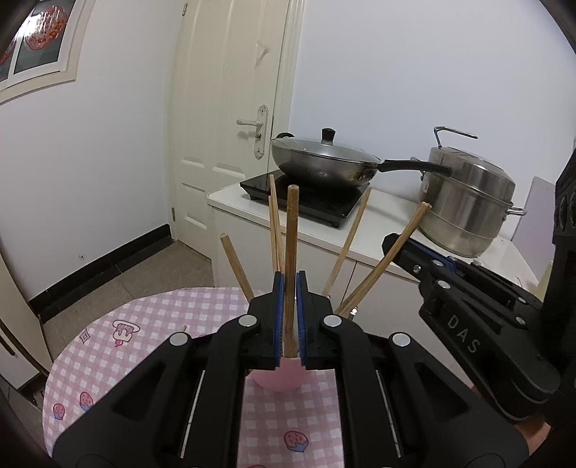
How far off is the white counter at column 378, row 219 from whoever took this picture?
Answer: around 56 cm
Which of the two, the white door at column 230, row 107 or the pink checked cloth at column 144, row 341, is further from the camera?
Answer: the white door
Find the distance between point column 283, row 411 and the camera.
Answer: around 19 cm
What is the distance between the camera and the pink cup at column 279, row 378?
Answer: around 19 cm
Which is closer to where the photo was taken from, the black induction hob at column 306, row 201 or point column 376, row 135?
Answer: the black induction hob at column 306, row 201
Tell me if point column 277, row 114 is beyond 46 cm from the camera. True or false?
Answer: true
